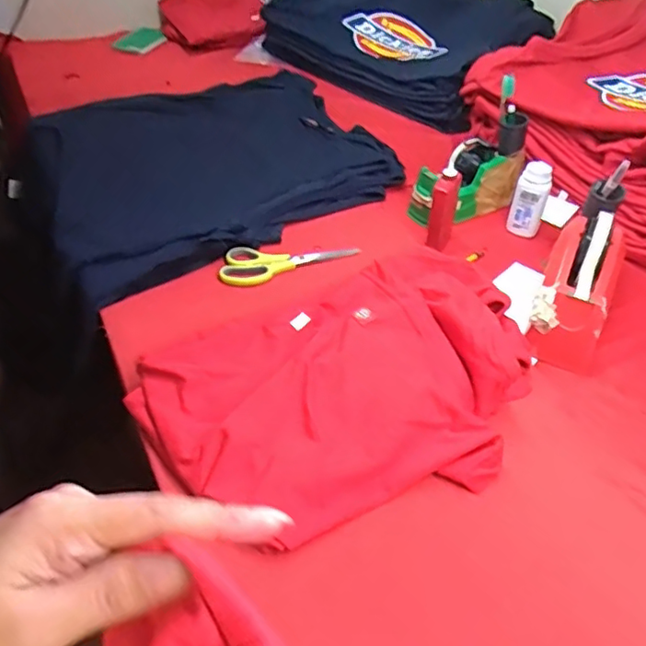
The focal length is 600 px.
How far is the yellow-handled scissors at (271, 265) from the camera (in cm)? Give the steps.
Edge pixels: (225, 254), (353, 256)
Actual size across the view ≈ 17.1 cm
Size in the image = √((353 − 225)² + (256 − 254)²) = 128 px
Depth = focal length × actual size / size in the image = 600 × 17.1 / 128 = 80.2 cm
